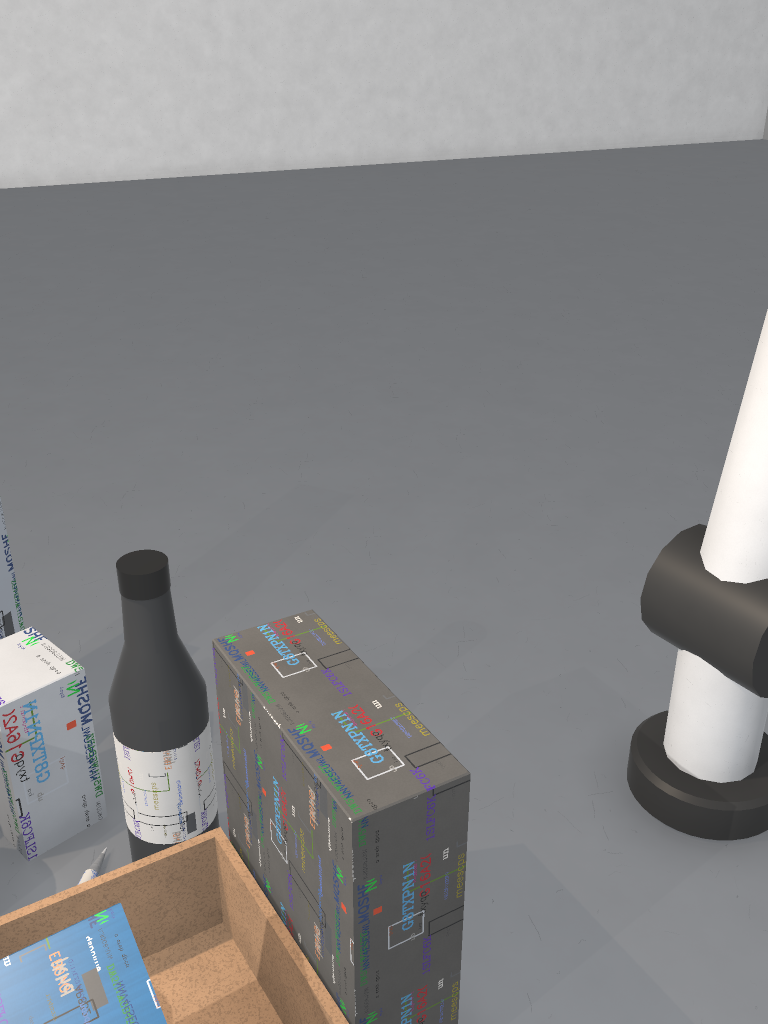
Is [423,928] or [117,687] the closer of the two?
[423,928]

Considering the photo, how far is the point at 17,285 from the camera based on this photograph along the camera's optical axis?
2047 mm

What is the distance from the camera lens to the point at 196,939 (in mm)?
644

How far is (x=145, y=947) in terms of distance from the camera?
62.9 centimetres

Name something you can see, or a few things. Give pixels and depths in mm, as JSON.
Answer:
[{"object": "bottle", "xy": [159, 716], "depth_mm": 621}]

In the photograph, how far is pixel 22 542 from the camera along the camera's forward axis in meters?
1.107

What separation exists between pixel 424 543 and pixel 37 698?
52.2cm

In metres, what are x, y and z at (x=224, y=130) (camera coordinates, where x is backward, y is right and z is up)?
(-3.189, -0.490, 1.173)

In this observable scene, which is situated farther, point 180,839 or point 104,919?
point 180,839

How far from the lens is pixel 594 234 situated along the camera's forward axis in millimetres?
2471

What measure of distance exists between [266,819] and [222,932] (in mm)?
136

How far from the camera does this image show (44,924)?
581 mm

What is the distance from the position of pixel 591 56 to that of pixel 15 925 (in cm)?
361.2

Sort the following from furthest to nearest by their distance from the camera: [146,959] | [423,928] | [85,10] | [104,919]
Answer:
1. [85,10]
2. [146,959]
3. [423,928]
4. [104,919]

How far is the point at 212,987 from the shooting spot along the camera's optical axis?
0.614 meters

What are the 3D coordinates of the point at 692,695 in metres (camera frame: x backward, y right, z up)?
(-0.707, 0.210, -0.125)

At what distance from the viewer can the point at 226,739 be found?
595mm

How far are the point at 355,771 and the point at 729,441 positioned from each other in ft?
3.328
